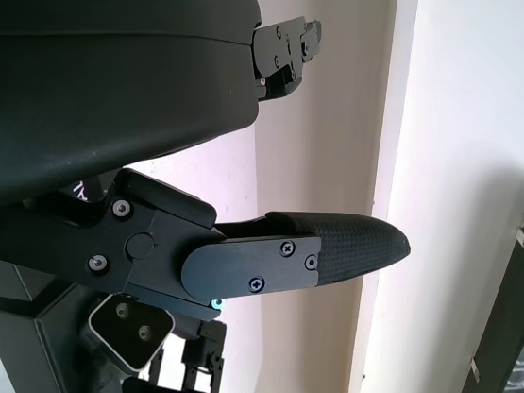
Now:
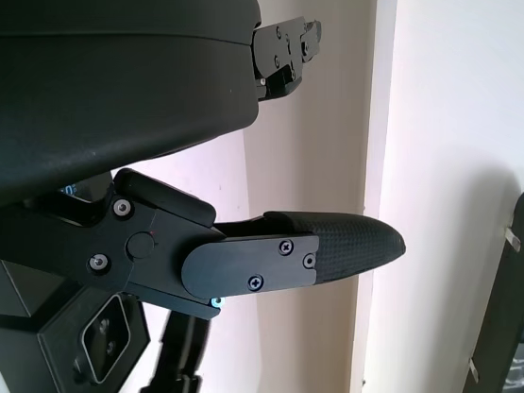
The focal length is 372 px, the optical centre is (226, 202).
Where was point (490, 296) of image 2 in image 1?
[496, 297]
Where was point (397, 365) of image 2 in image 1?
[398, 361]
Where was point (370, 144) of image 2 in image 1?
[382, 138]
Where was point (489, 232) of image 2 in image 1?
[499, 234]
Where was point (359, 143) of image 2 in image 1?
[370, 136]
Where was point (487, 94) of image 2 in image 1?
[506, 91]
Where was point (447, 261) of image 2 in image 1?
[455, 260]
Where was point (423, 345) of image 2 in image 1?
[425, 343]
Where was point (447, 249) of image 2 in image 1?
[454, 248]
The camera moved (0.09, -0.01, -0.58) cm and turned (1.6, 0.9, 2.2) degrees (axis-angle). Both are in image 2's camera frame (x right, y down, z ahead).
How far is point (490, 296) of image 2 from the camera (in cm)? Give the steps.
In image 1: (496, 297)
Lens distortion: small
With the camera's turn undone = (496, 297) rotated by (-1.6, -0.9, -2.2) degrees = (493, 297)
Disparity in x = 493 - 490 = 3 px, too small to triangulate
Depth ≈ 78.1 cm
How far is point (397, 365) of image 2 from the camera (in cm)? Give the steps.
In image 1: (398, 361)
Lens distortion: small
With the camera's turn undone = (398, 361) rotated by (-1.6, -0.9, -2.2) degrees = (399, 366)
Disparity in x = 399 - 397 = 2 px, too small to triangulate
Depth ≈ 89.8 cm
